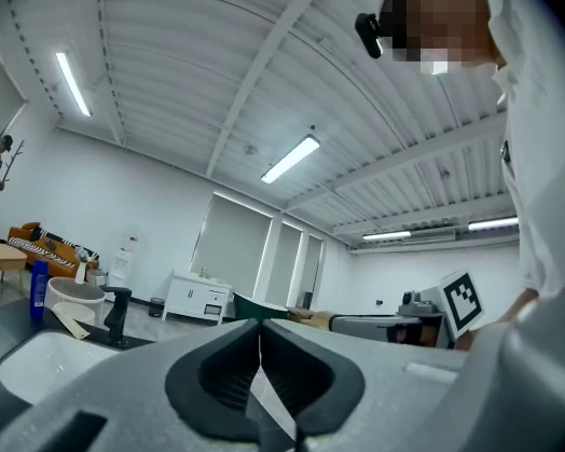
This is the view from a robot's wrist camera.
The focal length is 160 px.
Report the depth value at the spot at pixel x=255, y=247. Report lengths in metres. 3.68 m
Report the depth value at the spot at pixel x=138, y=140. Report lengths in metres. 2.25 m
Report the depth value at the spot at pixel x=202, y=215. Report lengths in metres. 3.06 m
